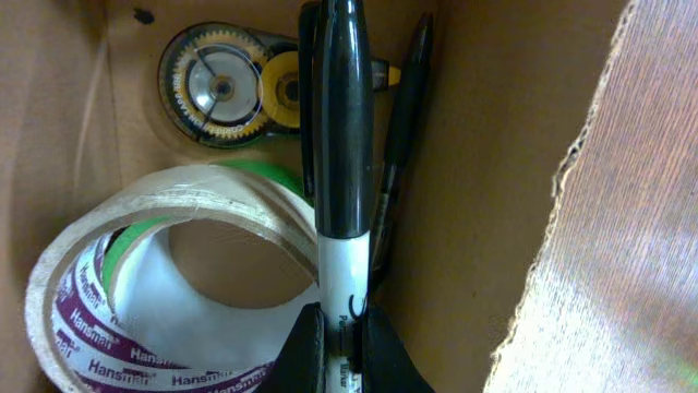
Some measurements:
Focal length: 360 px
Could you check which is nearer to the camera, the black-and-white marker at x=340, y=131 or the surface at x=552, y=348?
The black-and-white marker at x=340, y=131.
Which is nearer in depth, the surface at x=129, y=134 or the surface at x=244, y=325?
The surface at x=129, y=134.
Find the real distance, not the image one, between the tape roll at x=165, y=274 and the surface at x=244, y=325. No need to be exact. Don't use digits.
Two inches.
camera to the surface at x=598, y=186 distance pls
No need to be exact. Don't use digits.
Seven inches.
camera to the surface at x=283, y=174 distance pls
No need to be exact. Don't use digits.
Six inches.
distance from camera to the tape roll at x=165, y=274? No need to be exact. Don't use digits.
Six inches.
